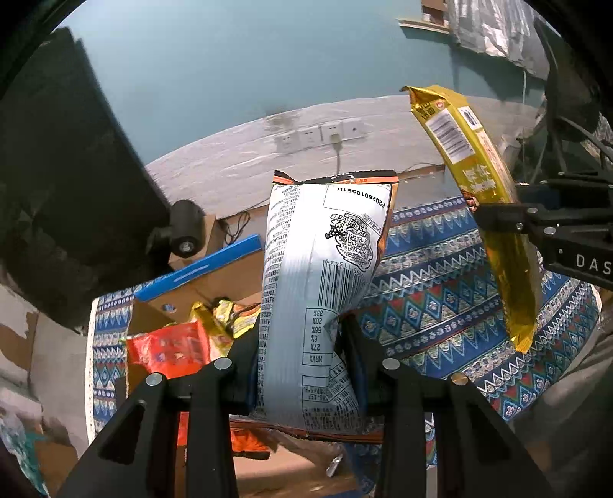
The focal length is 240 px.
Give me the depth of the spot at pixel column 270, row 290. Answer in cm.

8.7 cm

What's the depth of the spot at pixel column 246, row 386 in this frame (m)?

0.068 m

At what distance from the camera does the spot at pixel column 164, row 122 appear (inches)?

23.3 in

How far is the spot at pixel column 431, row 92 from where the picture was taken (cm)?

10.6 cm

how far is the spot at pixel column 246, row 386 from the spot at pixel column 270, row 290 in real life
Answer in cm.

3.7 cm

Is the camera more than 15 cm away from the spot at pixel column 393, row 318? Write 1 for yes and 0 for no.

1

